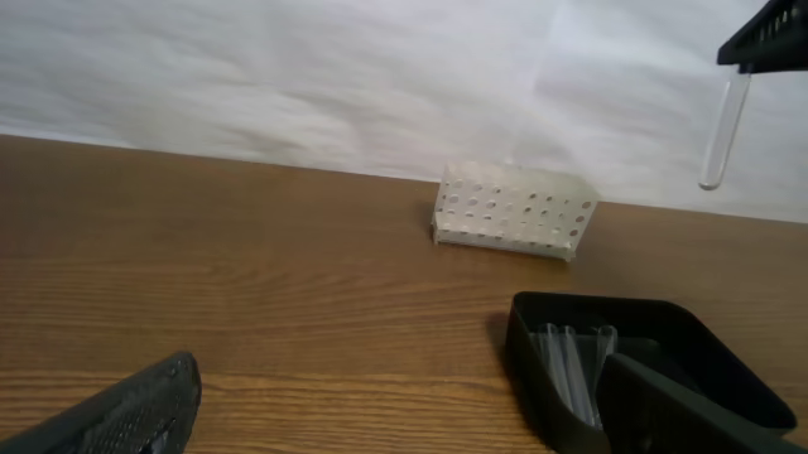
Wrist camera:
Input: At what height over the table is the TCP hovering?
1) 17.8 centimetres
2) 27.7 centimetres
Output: 1
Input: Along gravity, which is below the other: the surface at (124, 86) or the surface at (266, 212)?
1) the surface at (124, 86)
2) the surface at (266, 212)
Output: 2
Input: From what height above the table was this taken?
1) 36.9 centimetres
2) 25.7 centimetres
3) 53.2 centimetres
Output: 2
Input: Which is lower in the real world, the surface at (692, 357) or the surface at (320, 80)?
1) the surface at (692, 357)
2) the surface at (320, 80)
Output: 1
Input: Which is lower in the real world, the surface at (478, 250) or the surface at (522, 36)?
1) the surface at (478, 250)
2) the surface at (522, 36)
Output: 1
